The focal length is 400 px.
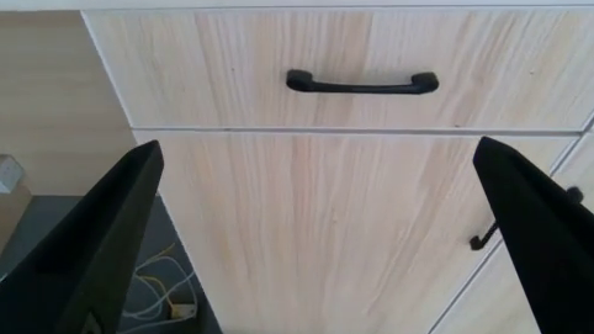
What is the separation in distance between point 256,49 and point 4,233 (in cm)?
135.0

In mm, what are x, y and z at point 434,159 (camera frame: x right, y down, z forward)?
(151, -8, 450)

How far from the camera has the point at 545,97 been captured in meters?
0.381

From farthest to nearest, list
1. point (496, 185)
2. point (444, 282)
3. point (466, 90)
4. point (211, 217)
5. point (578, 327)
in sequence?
point (444, 282)
point (211, 217)
point (466, 90)
point (496, 185)
point (578, 327)

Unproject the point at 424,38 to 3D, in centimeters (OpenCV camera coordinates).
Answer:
(10.3, -10.3, 33.0)

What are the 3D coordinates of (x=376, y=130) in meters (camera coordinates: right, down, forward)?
(0.080, -0.037, 0.412)

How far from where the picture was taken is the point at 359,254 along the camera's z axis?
2.062ft

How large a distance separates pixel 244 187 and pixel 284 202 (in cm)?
5.7

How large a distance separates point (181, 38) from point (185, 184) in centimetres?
20.3

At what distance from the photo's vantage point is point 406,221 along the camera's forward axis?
0.553 meters

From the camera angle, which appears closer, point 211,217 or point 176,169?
point 176,169

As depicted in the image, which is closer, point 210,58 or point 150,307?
point 210,58

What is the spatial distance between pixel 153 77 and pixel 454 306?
706mm

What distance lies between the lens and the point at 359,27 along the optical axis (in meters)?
0.320

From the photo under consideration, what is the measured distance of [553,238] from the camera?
0.283ft

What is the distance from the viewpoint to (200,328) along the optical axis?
114.3 cm

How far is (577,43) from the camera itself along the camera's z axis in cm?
33.5

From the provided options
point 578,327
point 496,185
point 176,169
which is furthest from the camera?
point 176,169

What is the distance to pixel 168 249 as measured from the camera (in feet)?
4.197

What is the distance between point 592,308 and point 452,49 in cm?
29.9

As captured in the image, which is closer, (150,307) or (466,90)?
(466,90)

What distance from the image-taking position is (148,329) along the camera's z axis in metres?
1.146

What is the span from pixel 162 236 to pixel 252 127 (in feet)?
3.338
